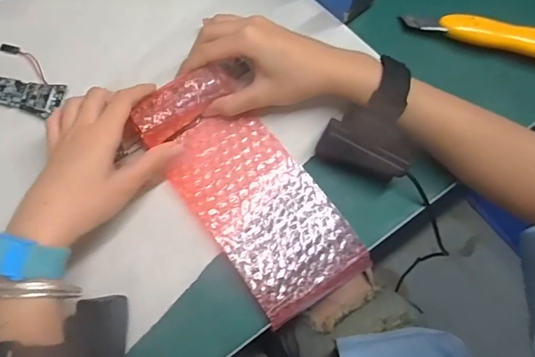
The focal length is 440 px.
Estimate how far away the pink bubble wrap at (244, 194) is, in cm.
35.3
